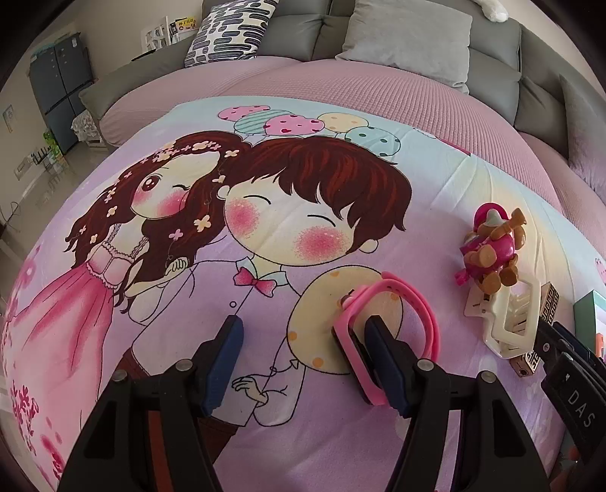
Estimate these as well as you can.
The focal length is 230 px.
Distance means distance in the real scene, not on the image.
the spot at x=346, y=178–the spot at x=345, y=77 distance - 39 cm
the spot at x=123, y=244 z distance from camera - 15 cm
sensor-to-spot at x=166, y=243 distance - 15 cm
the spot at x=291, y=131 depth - 21 cm
